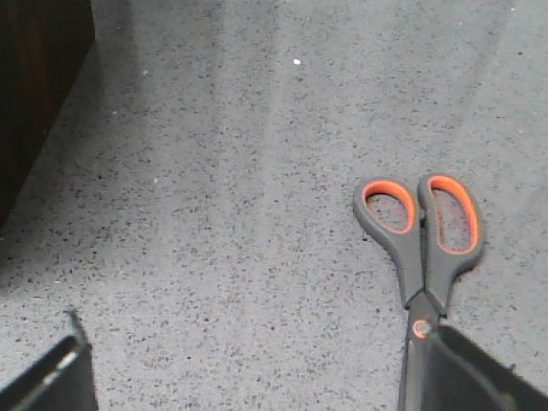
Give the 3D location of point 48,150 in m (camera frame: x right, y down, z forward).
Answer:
(-0.146, -0.036, 0.380)

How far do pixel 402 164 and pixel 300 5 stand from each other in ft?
0.68

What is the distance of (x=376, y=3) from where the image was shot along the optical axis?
0.54 m

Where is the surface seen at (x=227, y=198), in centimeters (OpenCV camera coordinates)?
(-2.9, -0.5, 36.8)

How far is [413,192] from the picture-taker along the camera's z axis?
38.5 cm

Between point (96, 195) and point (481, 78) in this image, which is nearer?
point (96, 195)

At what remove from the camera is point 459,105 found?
0.45m

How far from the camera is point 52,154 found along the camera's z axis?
1.239ft

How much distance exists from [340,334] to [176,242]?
0.351ft

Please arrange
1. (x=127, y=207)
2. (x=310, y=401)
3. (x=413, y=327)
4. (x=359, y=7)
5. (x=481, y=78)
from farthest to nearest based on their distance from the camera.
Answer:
(x=359, y=7) > (x=481, y=78) > (x=127, y=207) > (x=413, y=327) > (x=310, y=401)

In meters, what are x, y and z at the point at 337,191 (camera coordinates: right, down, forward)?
(0.041, -0.009, 0.380)

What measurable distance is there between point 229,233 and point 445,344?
25.4 cm

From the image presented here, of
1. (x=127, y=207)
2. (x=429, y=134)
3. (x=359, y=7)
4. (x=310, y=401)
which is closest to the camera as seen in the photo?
(x=310, y=401)

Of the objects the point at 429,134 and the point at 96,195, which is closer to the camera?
the point at 96,195

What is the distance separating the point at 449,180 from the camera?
38.2 cm

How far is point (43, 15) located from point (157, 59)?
0.11 metres

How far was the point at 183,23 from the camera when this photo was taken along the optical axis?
0.49 m

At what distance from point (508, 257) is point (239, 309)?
16.6 centimetres

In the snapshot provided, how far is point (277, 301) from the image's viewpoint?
0.32 m

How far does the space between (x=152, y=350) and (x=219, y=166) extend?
13.6 cm

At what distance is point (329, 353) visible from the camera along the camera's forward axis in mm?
302

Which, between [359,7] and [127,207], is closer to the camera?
[127,207]

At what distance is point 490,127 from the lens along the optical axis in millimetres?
437
